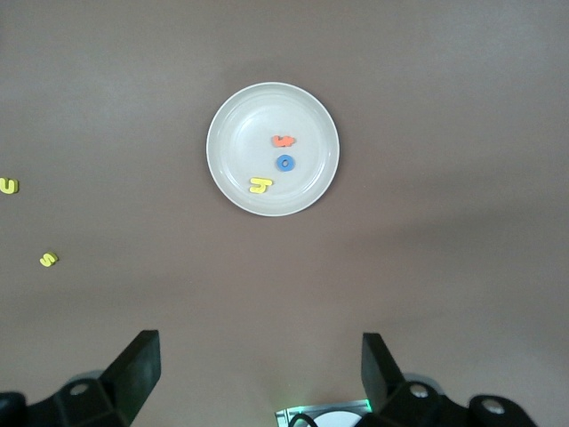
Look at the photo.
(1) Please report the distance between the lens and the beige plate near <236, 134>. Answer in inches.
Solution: 20.7
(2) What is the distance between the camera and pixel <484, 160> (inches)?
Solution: 21.1
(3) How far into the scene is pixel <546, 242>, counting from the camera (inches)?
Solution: 22.4
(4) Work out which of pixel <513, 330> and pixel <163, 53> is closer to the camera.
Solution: pixel <163, 53>
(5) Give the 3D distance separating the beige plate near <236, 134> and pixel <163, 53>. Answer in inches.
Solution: 6.2
